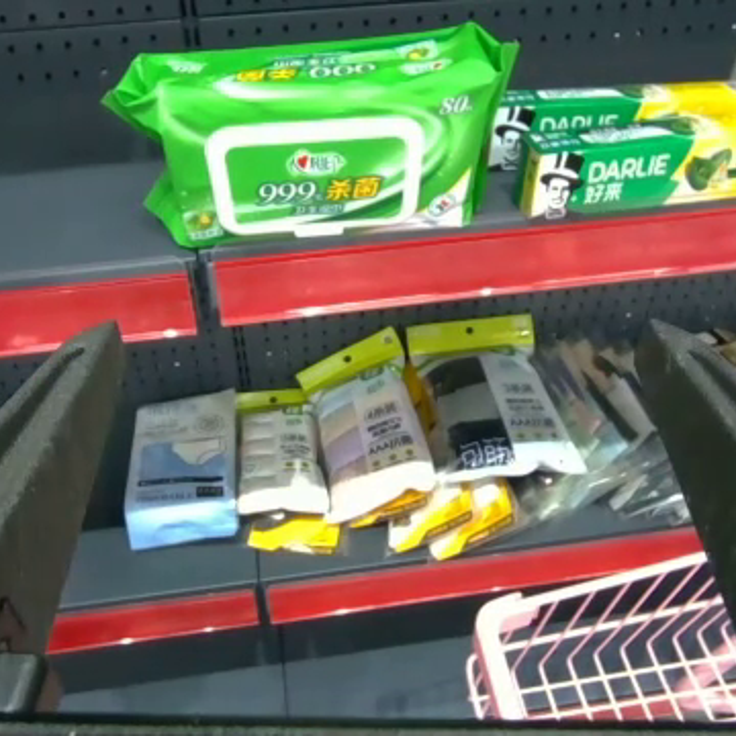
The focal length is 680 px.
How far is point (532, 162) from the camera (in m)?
0.407
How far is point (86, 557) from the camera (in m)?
0.722
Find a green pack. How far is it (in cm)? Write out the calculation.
Pixel: (319, 135)
Opposite edges: (306, 45), (325, 234)
Apparent span = sqrt((325 - 306)^2 + (234 - 45)^2) = 190 px
True span: about 10.4 cm
Depth = focal length * true span / apparent span = 680 * 10.4 / 190 = 37.2 cm
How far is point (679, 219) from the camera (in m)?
0.437
